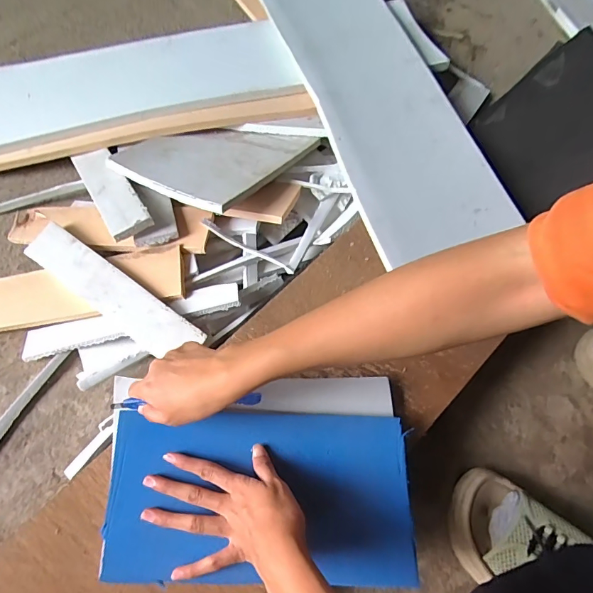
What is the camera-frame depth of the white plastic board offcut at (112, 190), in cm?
56.5
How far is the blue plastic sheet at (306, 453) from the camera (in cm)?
38.9
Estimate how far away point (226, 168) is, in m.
0.587
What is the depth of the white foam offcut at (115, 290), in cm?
51.1
